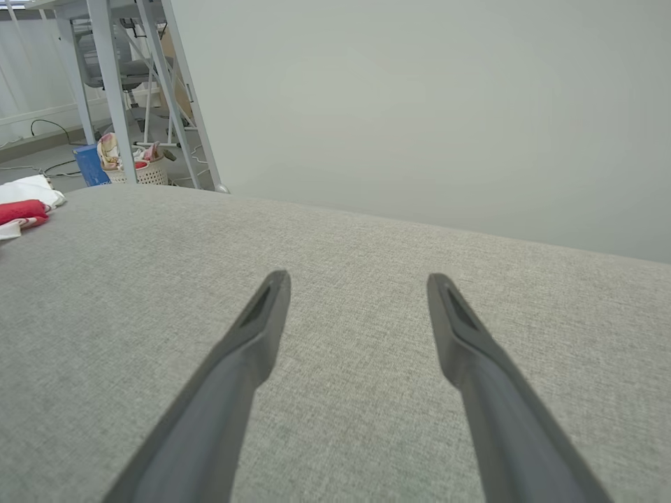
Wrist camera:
Input: I wonder if the spot at [495, 19] is further away from the camera than the spot at [399, 435]. (Y/N)
Output: Y
Input: What distance is the plain wall located at [493, 105] from the camera at? Answer in a sentence.
Output: The plain wall located at [493, 105] appears at a camera distance of 41.4 centimetres.
Input: What's the range from the camera to the blue box located at [88, 165]? Answer in a sentence.
Output: In camera coordinates, the blue box located at [88, 165] has a depth of 151.3 centimetres.
Input: Say which is nearer to the lens: the spot at [293, 54] or the spot at [172, 173]. Answer in a sentence.
Output: The spot at [293, 54] and the spot at [172, 173] differ in depth, and the closer of them is the spot at [293, 54].
Input: Farther one, the spot at [49, 147] or the spot at [523, 337]? Answer in a sentence.
Output: Between the spot at [523, 337] and the spot at [49, 147], the one that lies farther from the camera is the spot at [49, 147].
Input: I'd like the distance from the camera to the spot at [124, 329]. Answer in a sentence.
Output: Along the camera's viewing axis, the spot at [124, 329] is 20.9 centimetres out.
Input: Estimate the true distance between the plain wall located at [493, 105] and the blue box located at [88, 165]. Answer in a sentence.
Output: The real-world distance between the plain wall located at [493, 105] and the blue box located at [88, 165] is approximately 170.3 centimetres.
